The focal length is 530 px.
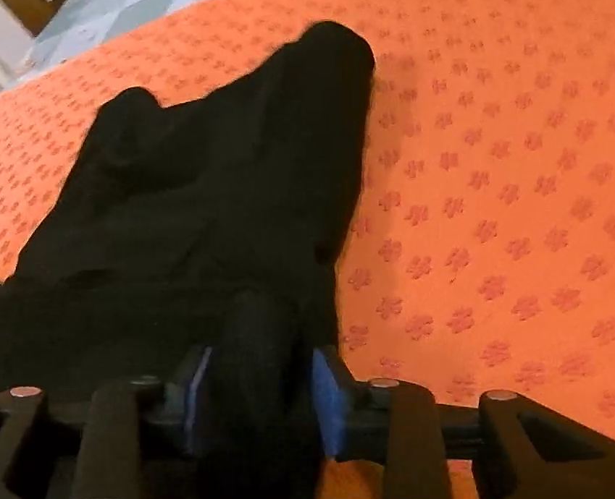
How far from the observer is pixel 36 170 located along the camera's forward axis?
0.45 m

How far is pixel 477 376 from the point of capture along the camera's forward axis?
0.659 ft

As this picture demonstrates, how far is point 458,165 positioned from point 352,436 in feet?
0.65

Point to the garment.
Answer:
(221, 192)

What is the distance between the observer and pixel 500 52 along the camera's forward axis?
0.30m

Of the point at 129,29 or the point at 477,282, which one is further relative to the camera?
the point at 129,29

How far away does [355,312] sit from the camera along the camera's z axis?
237mm

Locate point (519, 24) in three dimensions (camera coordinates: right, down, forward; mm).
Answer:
(138, -141, 309)

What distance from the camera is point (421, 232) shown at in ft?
0.82

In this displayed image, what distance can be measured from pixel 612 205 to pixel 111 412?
22.1 centimetres

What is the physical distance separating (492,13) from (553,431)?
31.9 cm

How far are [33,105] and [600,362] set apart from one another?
1.955 feet

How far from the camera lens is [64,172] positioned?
1.385ft

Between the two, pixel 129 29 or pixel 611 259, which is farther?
pixel 129 29

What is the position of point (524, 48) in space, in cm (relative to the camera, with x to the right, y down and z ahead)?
(13.3, -11.9, 29.6)

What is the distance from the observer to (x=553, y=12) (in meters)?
0.30

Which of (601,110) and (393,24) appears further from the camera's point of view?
(393,24)

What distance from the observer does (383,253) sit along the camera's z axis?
0.819 ft
